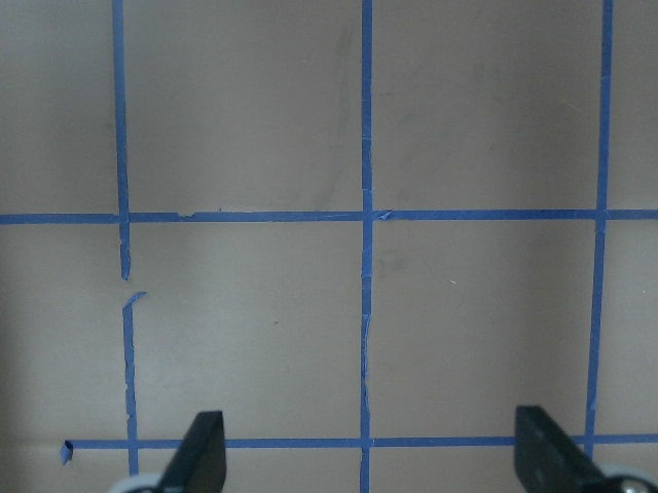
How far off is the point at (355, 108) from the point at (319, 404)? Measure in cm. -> about 30.5cm
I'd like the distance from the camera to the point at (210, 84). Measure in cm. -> about 46.4cm
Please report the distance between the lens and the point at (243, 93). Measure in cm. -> about 46.5cm
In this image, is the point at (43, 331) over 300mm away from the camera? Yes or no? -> yes
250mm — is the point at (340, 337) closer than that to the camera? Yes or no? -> no
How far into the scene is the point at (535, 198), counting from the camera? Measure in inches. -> about 18.8in
